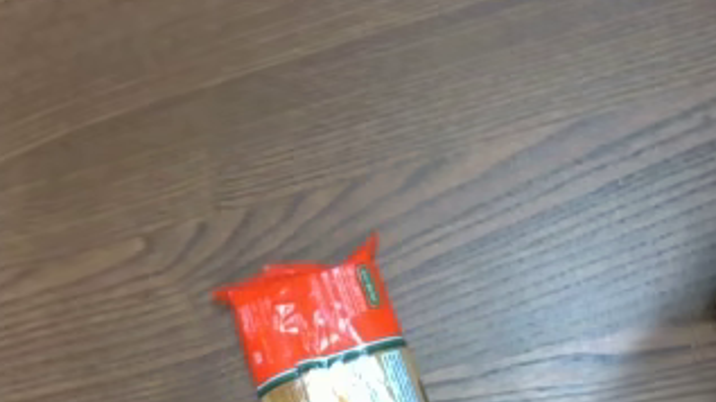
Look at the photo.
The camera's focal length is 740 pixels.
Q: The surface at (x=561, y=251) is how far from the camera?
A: 403 millimetres
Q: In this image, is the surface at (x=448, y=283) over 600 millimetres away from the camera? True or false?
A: False
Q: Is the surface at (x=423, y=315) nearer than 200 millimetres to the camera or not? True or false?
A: False
